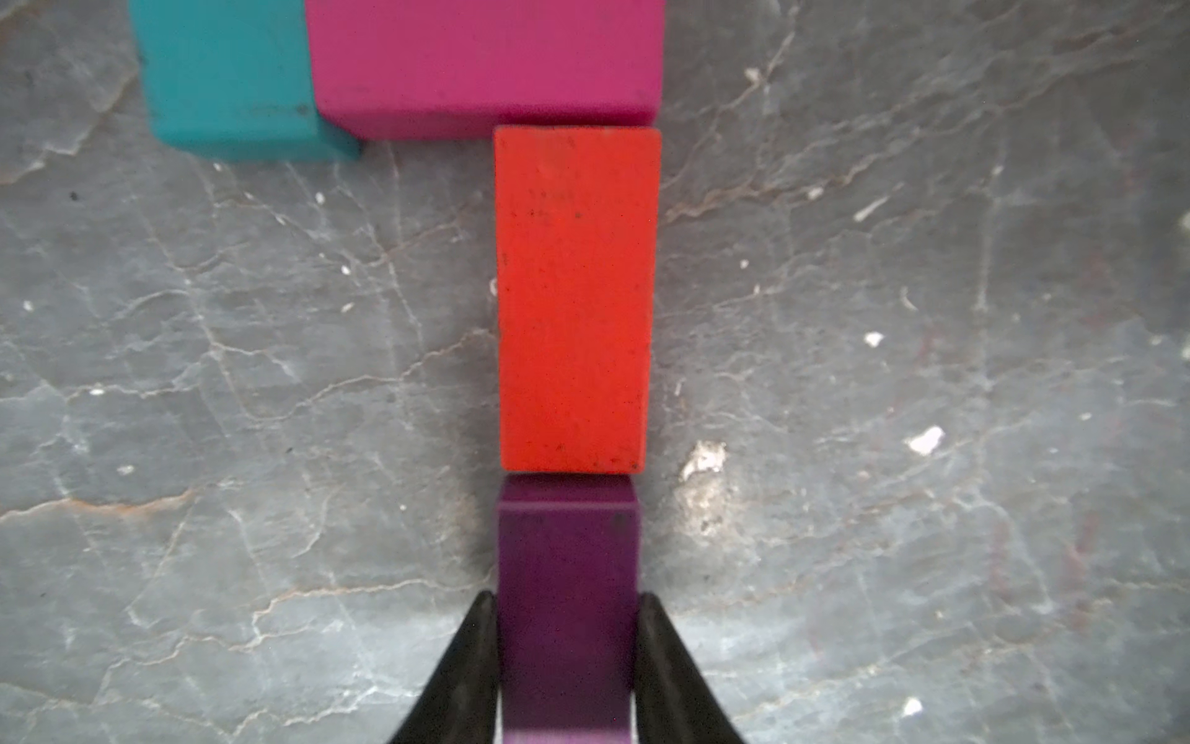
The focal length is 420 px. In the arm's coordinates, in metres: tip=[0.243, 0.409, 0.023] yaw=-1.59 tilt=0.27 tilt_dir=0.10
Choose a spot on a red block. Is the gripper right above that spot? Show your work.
Red block: pixel (573, 296)
Where the gripper would land: (579, 610)
Gap right in the image ≈ -0.001 m
Gap up in the image ≈ 0.066 m
Image right, in the arm's axes = (cos(yaw), sin(yaw)) = (cos(-1.59), sin(-1.59)) = (-0.019, -1.000)
Image up, in the arm's axes = (-sin(yaw), cos(yaw)) = (1.000, -0.019)
Move = gap right · image right + gap up · image up = -0.001 · (-0.019, -1.000) + 0.066 · (1.000, -0.019) = (0.066, 0.000) m
Target = tip + move = (0.243, 0.409) + (0.066, 0.000) = (0.309, 0.409) m
Distance to move = √(0.066² + 0.000²) = 0.066 m
Lined up (within 0.02 m)? 0.066 ≥ 0.02, so no
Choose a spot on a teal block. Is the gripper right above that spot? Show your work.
Teal block: pixel (225, 78)
Where the gripper would land: (579, 610)
Gap right in the image ≈ -0.062 m
Gap up in the image ≈ 0.101 m
Image right, in the arm's axes = (cos(yaw), sin(yaw)) = (cos(-1.59), sin(-1.59)) = (-0.019, -1.000)
Image up, in the arm's axes = (-sin(yaw), cos(yaw)) = (1.000, -0.019)
Move = gap right · image right + gap up · image up = -0.062 · (-0.019, -1.000) + 0.101 · (1.000, -0.019) = (0.102, 0.060) m
Target = tip + move = (0.243, 0.409) + (0.102, 0.060) = (0.345, 0.469) m
Distance to move = √(0.102² + 0.060²) = 0.118 m
Lined up (within 0.02 m)? 0.118 ≥ 0.02, so no
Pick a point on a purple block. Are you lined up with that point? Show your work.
Purple block: pixel (566, 566)
Where the gripper would land: (579, 610)
Gap right in the image ≈ -0.002 m
Gap up in the image ≈ 0.018 m
Image right, in the arm's axes = (cos(yaw), sin(yaw)) = (cos(-1.59), sin(-1.59)) = (-0.019, -1.000)
Image up, in the arm's axes = (-sin(yaw), cos(yaw)) = (1.000, -0.019)
Move = gap right · image right + gap up · image up = -0.002 · (-0.019, -1.000) + 0.018 · (1.000, -0.019) = (0.018, 0.002) m
Target = tip + move = (0.243, 0.409) + (0.018, 0.002) = (0.261, 0.411) m
Distance to move = √(0.018² + 0.002²) = 0.018 m
Lined up (within 0.02 m)? 0.018 < 0.02, so yes
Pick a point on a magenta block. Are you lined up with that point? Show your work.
Magenta block: pixel (482, 64)
Where the gripper would land: (579, 610)
Gap right in the image ≈ -0.017 m
Gap up in the image ≈ 0.102 m
Image right, in the arm's axes = (cos(yaw), sin(yaw)) = (cos(-1.59), sin(-1.59)) = (-0.019, -1.000)
Image up, in the arm's axes = (-sin(yaw), cos(yaw)) = (1.000, -0.019)
Move = gap right · image right + gap up · image up = -0.017 · (-0.019, -1.000) + 0.102 · (1.000, -0.019) = (0.102, 0.015) m
Target = tip + move = (0.243, 0.409) + (0.102, 0.015) = (0.345, 0.424) m
Distance to move = √(0.102² + 0.015²) = 0.103 m
Lined up (within 0.02 m)? 0.103 ≥ 0.02, so no
